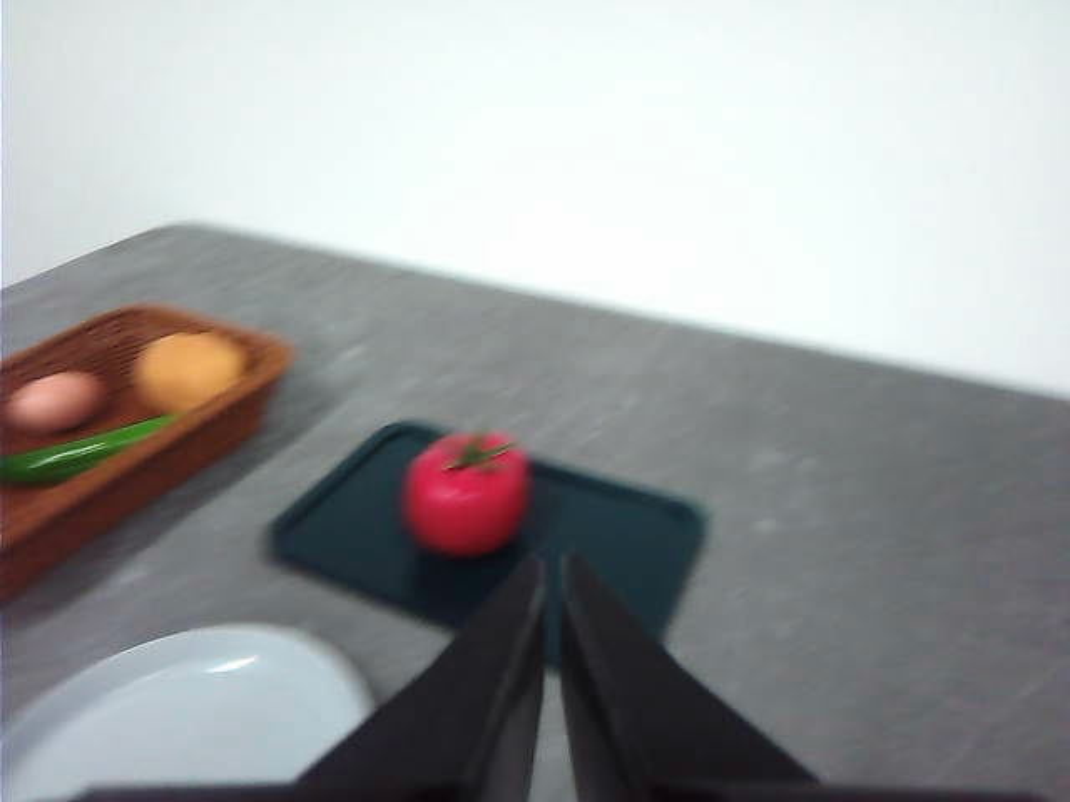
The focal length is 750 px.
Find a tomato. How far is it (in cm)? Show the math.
Position in the image: (465, 485)
Edge pixels: (403, 493), (527, 493)
Apparent size = 527 - 403 = 124 px
Physical size ≈ 7.6 cm
Depth = focal length × physical size / apparent size = 750 × 7.6 / 124 = 46.0 cm
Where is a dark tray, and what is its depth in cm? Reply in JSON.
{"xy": [343, 533], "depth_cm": 50.5}
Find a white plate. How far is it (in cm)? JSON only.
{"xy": [239, 702], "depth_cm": 39.7}
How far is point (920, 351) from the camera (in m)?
0.696
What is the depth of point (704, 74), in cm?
65.4
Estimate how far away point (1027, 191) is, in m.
0.600
